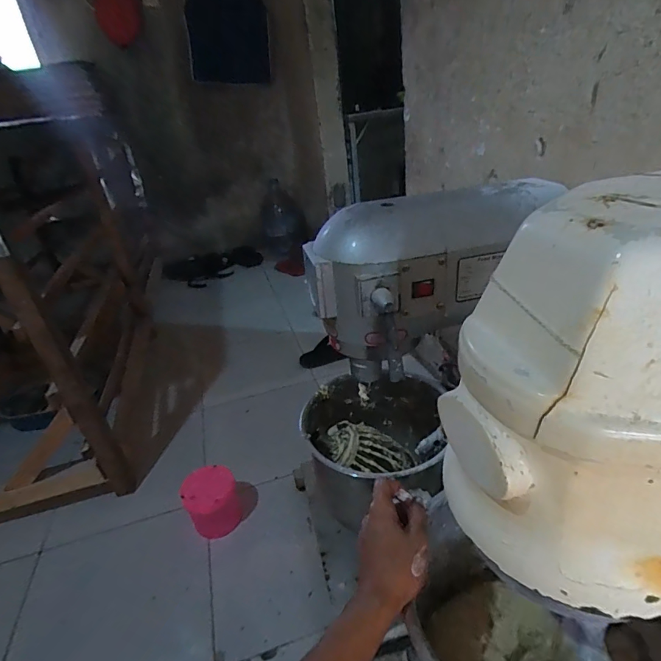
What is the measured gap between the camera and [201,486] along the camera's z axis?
997 millimetres

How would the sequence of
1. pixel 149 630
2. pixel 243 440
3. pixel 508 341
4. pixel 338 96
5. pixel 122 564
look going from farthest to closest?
pixel 338 96
pixel 243 440
pixel 122 564
pixel 149 630
pixel 508 341

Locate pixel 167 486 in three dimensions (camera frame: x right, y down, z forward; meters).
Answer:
(-0.484, 0.461, 1.268)

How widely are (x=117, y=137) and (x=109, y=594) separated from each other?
231.9cm

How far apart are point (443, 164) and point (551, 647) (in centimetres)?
103.3

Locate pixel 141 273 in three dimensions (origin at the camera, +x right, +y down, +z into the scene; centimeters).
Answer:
(-113.0, -34.0, 255.8)

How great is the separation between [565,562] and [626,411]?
11.4 cm

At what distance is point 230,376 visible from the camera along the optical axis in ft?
5.139

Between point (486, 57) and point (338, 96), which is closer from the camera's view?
point (486, 57)

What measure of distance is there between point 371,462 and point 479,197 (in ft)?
1.608

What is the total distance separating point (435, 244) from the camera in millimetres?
555

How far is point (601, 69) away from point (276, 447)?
1.317 m

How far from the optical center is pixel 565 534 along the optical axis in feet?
0.846

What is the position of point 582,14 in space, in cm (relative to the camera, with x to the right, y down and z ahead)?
(38.9, -48.8, 66.1)

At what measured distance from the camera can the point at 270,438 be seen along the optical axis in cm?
149.0

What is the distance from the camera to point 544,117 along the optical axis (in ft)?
2.530

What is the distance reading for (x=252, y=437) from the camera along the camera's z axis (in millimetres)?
1454

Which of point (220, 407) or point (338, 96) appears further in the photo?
point (338, 96)

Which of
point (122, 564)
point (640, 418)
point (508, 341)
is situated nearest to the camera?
point (640, 418)

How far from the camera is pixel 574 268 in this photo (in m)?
0.227

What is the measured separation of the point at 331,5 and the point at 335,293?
2158 millimetres

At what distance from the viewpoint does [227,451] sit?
1.395 m
